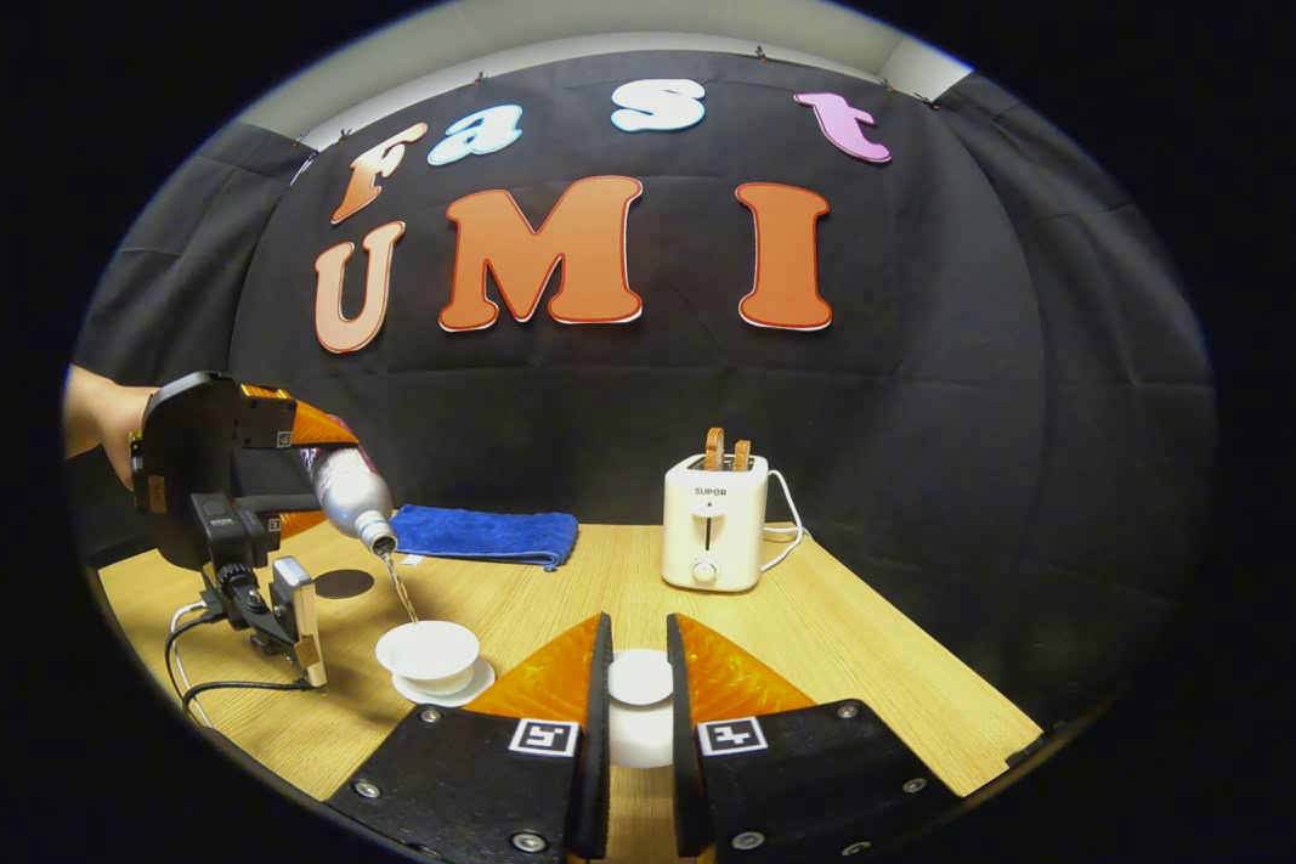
the white toaster width, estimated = 119 millimetres.
the white toaster camera depth = 419 millimetres.
the blue cloth observed depth = 592 millimetres.
